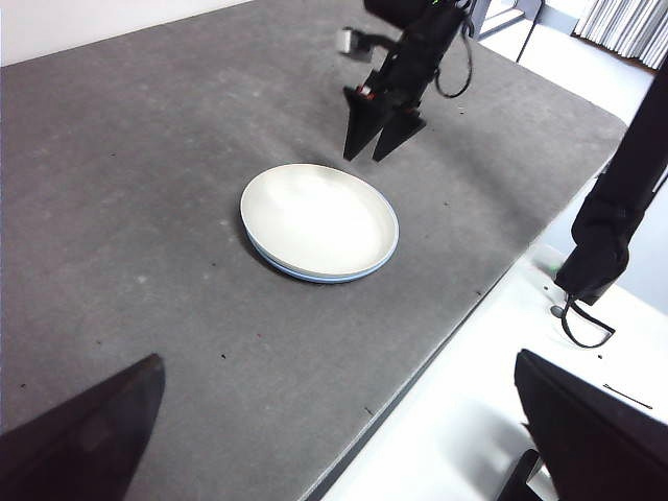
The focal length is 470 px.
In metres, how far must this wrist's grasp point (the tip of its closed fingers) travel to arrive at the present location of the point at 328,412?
0.372

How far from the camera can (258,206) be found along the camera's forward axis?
614 millimetres

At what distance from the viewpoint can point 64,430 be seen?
8.5 centimetres

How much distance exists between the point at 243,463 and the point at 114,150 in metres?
0.469

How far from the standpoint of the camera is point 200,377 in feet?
1.557

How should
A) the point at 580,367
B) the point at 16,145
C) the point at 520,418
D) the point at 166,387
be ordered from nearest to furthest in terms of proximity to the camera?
the point at 166,387 < the point at 520,418 < the point at 580,367 < the point at 16,145

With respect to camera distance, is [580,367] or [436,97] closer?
[580,367]

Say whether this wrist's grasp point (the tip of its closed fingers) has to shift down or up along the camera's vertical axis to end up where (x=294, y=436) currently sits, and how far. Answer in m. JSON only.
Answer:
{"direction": "down", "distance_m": 0.147}

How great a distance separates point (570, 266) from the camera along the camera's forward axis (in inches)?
23.79

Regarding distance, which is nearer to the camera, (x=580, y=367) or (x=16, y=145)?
(x=580, y=367)

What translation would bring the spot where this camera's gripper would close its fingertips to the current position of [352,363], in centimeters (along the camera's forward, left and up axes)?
(38.7, -1.0, -9.2)

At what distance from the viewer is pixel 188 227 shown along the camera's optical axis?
598 mm

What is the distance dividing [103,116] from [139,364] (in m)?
0.711

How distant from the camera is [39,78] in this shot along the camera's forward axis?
744mm

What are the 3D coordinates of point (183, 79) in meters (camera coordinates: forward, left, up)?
(0.806, 0.269, 0.290)

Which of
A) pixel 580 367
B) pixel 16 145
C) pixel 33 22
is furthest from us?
pixel 33 22

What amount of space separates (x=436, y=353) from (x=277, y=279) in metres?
0.205

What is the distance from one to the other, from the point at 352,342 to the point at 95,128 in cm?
49.1

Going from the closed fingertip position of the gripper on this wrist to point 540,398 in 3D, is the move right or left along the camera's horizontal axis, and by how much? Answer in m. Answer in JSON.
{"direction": "right", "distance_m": 0.043}

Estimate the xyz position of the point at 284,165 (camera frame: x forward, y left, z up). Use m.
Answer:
(0.660, 0.080, 0.119)

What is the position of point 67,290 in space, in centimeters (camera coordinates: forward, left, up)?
(51.4, 29.6, -4.3)

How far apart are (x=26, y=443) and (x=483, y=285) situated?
583mm

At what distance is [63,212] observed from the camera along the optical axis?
582mm

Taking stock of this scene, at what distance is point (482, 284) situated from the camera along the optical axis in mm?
614

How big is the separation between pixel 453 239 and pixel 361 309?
18.7cm

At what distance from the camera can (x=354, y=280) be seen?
0.585 m

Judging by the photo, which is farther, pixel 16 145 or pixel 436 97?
pixel 436 97
